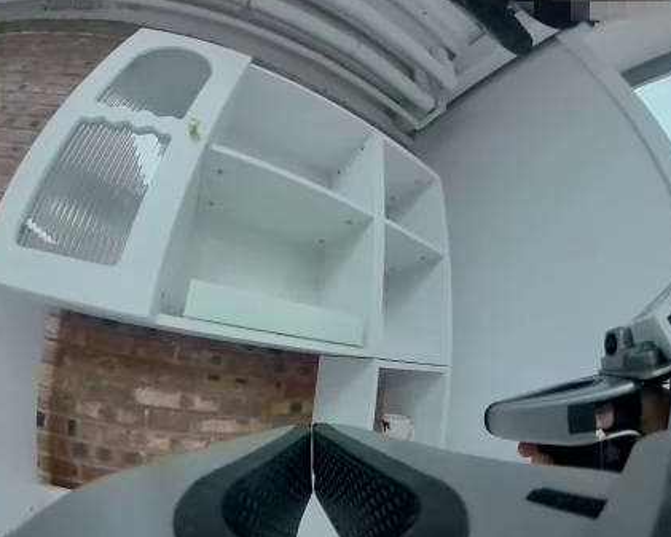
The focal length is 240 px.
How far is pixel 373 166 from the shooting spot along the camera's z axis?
2.144 ft

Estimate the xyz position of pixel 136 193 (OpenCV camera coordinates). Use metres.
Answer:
(-0.292, -0.125, 0.293)

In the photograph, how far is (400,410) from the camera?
0.650 meters

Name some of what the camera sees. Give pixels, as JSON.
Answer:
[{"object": "ribbed glass panel", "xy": [98, 193]}]

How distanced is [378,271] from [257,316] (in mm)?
287

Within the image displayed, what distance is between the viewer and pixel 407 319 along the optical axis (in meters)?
0.758

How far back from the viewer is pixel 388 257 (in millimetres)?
762

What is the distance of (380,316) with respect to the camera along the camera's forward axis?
49.6cm

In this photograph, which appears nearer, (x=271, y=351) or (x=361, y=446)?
(x=361, y=446)

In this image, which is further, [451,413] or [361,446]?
[451,413]

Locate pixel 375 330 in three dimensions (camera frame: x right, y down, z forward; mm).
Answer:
(83, 126, 481)

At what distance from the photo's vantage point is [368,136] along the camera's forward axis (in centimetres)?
71.2

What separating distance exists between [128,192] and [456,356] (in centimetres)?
113.4

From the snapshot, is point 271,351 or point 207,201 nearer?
point 207,201

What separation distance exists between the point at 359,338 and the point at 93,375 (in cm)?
64.0

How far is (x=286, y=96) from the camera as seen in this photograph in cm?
59.7

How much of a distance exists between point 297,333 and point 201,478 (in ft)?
1.124

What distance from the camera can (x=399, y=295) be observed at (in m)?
0.815
